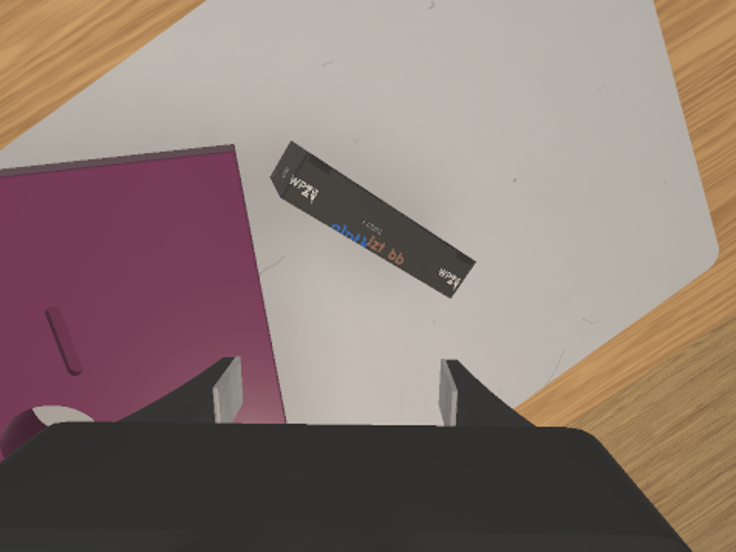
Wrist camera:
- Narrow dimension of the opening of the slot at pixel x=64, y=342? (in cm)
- roughly 0.6 centimetres
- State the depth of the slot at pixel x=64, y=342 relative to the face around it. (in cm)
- roughly 0.3 centimetres
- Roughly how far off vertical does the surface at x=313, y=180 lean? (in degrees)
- roughly 90 deg
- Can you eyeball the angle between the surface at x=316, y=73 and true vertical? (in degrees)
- roughly 90 deg
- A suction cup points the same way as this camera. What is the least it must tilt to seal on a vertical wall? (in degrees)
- roughly 66 deg
